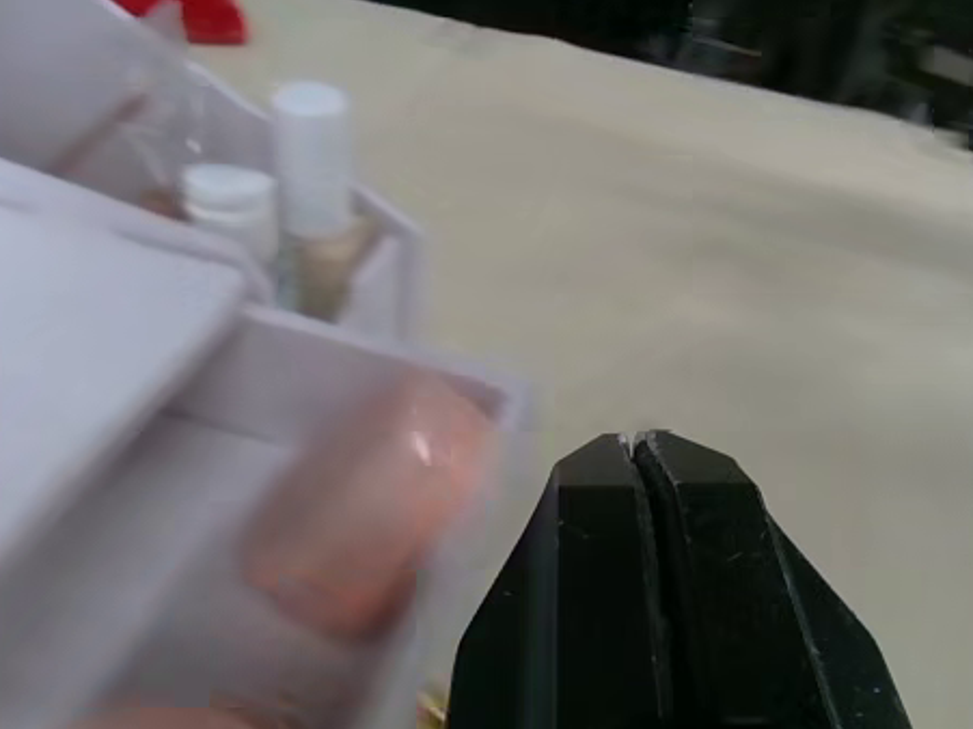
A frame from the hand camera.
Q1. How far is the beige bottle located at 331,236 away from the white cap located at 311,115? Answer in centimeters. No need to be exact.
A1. Around 4 centimeters.

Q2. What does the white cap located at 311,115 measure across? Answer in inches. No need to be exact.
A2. I'd estimate 1 inch.

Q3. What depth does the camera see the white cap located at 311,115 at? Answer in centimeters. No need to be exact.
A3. About 26 centimeters from the camera.

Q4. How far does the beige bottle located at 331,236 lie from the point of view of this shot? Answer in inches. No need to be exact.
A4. Close to 11 inches.

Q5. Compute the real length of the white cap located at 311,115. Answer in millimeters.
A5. Maybe 48 millimeters.

